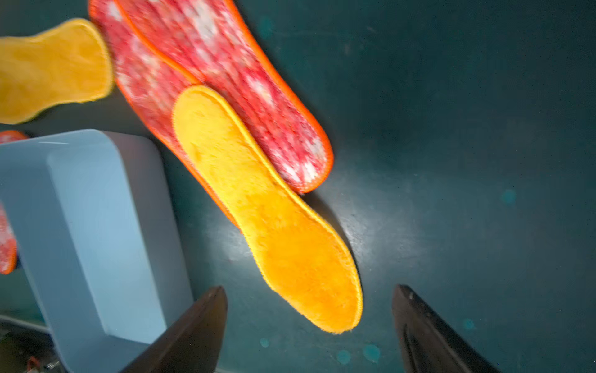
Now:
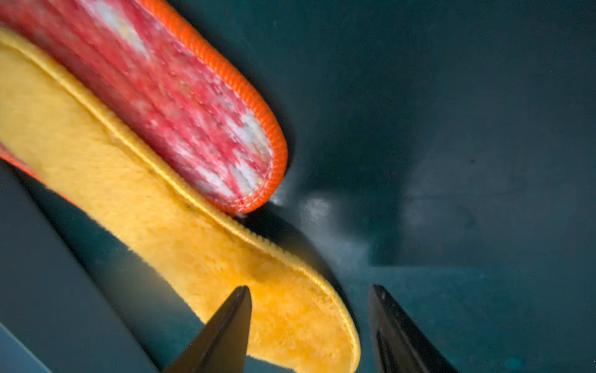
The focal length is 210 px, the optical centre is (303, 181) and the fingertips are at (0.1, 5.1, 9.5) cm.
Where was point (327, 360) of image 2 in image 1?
[339, 310]
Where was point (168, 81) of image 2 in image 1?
[279, 118]
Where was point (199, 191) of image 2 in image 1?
[281, 177]
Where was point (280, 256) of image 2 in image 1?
[321, 221]
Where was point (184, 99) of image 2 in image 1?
[285, 128]
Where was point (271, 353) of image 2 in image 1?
[301, 297]
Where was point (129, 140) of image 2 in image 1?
[253, 144]
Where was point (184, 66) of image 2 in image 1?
[289, 113]
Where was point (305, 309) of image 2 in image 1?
[330, 260]
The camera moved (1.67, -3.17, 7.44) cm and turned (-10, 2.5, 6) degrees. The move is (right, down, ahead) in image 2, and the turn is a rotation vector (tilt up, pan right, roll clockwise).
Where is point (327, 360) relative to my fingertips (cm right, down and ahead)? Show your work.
Same point in image 1: (339, 310)
Lens distortion: small
With the camera's turn undone = (339, 310) rotated by (10, -2.5, -6) degrees = (337, 260)
Parallax in y = 260 - 360 = -100 px
Pixels from centre = 260 - 181 = 79 px
Depth = (focal length * move down - pixels from centre * move ahead) / parallax = (210 * (-3.17) - 79 * 7.44) / (-100) = (-665.7 - 587.76) / (-100) = -1253.46 / (-100) = 12.5 cm
Right of the camera ~ 1.4 cm
Down from the camera ~ 10.0 cm
Offset = (right, down, depth) - fingertips = (1.4, 10.0, 12.5) - (0.1, 5.1, 9.5) = (1.3, 4.9, 3.0) cm
Between the fingers? no
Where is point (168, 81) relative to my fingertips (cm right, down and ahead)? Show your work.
Same point in image 1: (279, 118)
Lens distortion: small
With the camera's turn undone = (279, 118) rotated by (10, -2.5, -6) degrees = (259, 79)
Parallax in x = 259 - 168 = 91 px
Pixels from centre = 259 - 303 = -44 px
Depth = (focal length * move right - pixels from centre * move ahead) / parallax = (210 * 1.67 - (-44) * 7.44) / 91 = (350.7 - (-327.36)) / 91 = 678.06 / 91 = 7.5 cm
Right of the camera ~ -4.8 cm
Down from the camera ~ -3.3 cm
Offset = (right, down, depth) - fingertips = (-4.8, -3.3, 7.5) - (0.1, 5.1, 9.5) = (-4.9, -8.4, -2.0) cm
Between the fingers? no
